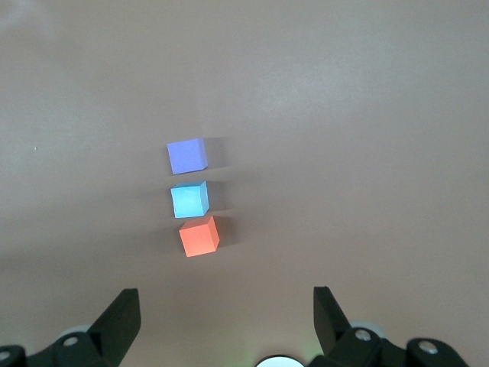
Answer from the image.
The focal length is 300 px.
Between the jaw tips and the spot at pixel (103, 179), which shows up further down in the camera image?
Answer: the jaw tips
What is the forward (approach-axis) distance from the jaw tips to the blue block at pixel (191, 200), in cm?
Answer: approximately 41 cm
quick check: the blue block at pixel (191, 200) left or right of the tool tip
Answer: left
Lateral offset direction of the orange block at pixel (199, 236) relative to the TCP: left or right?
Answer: left
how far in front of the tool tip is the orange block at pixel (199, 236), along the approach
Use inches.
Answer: approximately 17 in
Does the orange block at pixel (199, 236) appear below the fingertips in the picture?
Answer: no
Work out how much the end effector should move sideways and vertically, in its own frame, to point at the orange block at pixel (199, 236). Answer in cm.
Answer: left 8 cm and down 10 cm
